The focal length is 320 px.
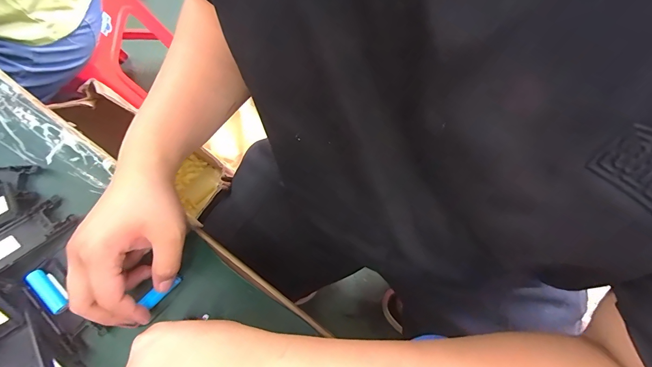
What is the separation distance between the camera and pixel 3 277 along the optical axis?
0.31 m

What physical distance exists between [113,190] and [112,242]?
0.05 metres

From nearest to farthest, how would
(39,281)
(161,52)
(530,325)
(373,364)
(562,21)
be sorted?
(562,21) < (373,364) < (39,281) < (530,325) < (161,52)

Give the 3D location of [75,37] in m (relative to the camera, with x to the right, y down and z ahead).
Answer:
(-0.496, -0.290, 0.633)

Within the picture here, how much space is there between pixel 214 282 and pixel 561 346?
0.981 feet

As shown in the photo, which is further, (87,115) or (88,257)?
(87,115)

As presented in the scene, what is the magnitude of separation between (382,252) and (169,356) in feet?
0.78

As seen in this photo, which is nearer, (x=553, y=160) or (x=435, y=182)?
(x=553, y=160)

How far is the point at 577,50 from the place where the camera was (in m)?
0.13

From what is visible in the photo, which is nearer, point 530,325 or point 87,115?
point 530,325

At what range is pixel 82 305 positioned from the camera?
28.1 centimetres

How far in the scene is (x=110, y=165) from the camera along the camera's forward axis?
35.8cm

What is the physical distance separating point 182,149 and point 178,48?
0.398ft

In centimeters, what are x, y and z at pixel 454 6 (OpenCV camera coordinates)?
(5.8, -8.0, 14.5)

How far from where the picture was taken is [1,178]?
0.35 meters

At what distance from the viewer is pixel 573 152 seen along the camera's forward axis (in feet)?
0.53

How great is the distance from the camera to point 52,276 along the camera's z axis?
13.03 inches

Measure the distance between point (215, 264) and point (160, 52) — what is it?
48.92 inches

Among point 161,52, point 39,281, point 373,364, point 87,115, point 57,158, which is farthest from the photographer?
point 161,52

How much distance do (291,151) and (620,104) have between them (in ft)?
0.78

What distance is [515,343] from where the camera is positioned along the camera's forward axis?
0.22 meters

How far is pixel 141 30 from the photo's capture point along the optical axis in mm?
1026

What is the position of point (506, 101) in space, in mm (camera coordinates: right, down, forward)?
(91, -42, 162)
